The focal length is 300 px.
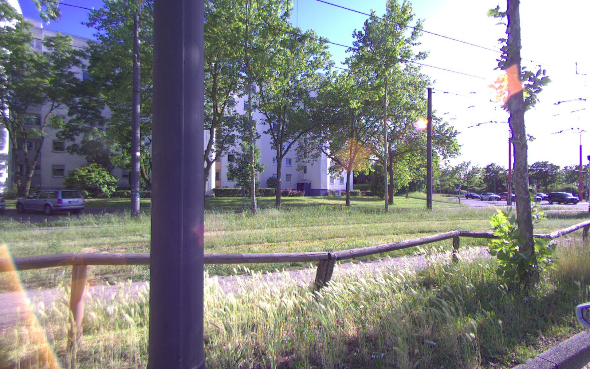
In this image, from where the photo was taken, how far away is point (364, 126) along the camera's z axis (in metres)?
30.1

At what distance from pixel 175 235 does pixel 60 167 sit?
1612 inches

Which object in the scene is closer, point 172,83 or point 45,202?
point 172,83

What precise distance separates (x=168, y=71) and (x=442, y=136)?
3390 centimetres

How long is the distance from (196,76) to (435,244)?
23.8 ft

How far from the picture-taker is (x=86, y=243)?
7288 millimetres

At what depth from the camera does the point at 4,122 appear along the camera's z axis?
995 inches

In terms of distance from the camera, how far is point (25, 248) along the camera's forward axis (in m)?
6.35

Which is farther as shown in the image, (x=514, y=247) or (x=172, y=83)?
(x=514, y=247)

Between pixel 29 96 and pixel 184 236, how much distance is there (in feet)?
83.3

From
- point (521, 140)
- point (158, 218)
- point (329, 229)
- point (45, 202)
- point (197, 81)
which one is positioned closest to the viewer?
point (197, 81)

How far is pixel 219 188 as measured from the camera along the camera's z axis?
4068 centimetres

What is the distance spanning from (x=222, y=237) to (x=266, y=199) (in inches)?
1032

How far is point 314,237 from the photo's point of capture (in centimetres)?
844

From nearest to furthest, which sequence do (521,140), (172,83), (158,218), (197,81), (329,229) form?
(172,83) → (197,81) → (521,140) → (329,229) → (158,218)

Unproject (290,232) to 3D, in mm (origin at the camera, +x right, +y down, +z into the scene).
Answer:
(-192, 1352, 9257)

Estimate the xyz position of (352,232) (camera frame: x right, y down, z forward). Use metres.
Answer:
(1.74, 1.37, 9.57)

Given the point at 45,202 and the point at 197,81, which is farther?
the point at 45,202

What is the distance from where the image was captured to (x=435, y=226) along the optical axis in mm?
11141

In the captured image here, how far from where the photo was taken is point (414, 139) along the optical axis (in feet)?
93.7

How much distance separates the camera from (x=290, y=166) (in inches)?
2096

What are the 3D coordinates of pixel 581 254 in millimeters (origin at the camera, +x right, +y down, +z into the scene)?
(4665, 1071, 4968)

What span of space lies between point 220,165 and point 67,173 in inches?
733
